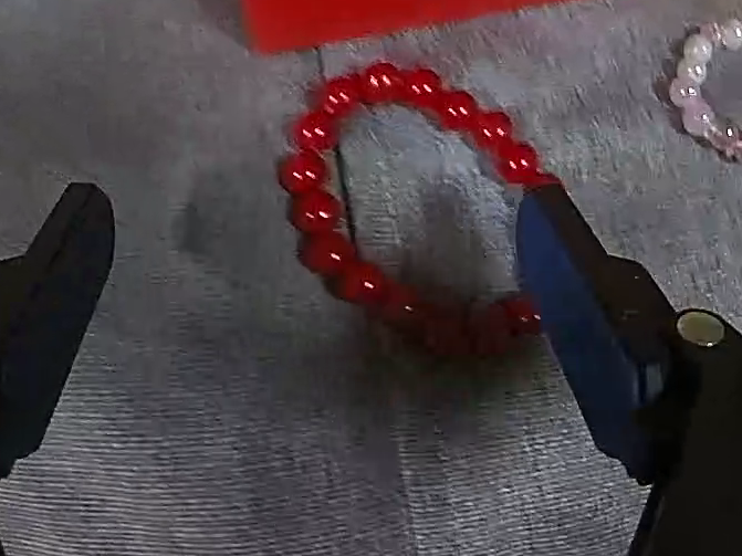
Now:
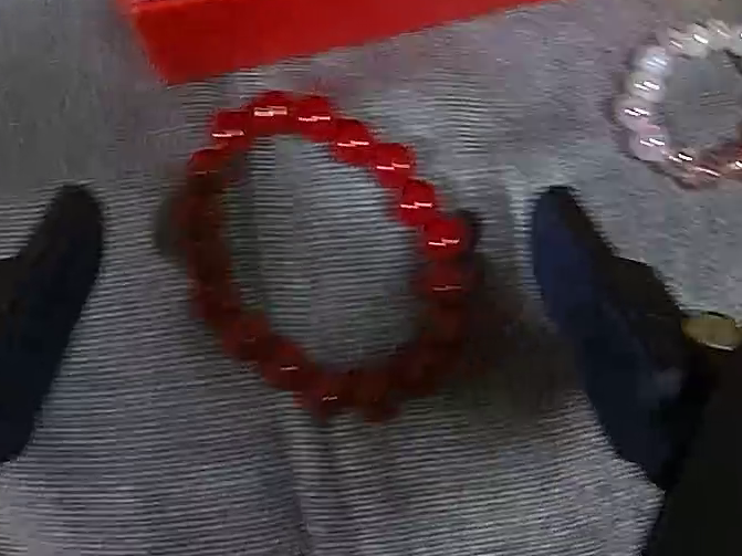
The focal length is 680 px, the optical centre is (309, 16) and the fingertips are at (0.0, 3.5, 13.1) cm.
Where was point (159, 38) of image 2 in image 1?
[267, 7]
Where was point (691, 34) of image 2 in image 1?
[731, 28]
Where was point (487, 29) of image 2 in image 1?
[555, 15]
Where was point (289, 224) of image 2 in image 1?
[396, 182]
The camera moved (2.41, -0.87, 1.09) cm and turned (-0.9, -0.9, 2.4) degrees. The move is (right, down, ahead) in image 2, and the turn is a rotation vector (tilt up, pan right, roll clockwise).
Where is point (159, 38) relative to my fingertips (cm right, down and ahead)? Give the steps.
Same point in image 1: (267, 7)
Lens distortion: small
Corrected for the turn = (267, 7) rotated by (0.9, 0.9, -2.4) degrees = (277, -2)
Disparity in x = 277 - 159 = 118 px
Pixels from centre = 277 - 309 = -32 px
Depth = (focal length · move right - pixels from centre · move ahead) / disparity = (680 · 2.41 - (-32) · 1.09) / 118 = (1638.8 - (-34.88)) / 118 = 1673.68 / 118 = 14.2 cm
Right of the camera = (x - centre x) · depth / focal length = (159 - 309) · 14.2 / 680 = -3.1 cm
Down from the camera = (y - centre y) · depth / focal length = (38 - 16) · 14.2 / 680 = 0.5 cm
From the fingertips = (right, down, depth) - fingertips = (-3.1, 0.5, 14.2) - (0.0, 3.5, 13.1) = (-3.1, -3.0, 1.1) cm
If I closed now, would that point be between the fingertips? no
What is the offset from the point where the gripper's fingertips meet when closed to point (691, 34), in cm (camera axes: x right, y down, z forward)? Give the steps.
Same point in image 1: (731, 28)
Lens distortion: too large to triangulate
Depth by eye ≈ 14.6 cm
Right of the camera ≈ 9.2 cm
Down from the camera ≈ 0.4 cm
From the fingertips = (right, down, depth) - fingertips = (9.2, 0.4, 14.6) - (0.0, 3.5, 13.1) = (9.2, -3.1, 1.5) cm
If I closed now, would that point be between the fingertips? no
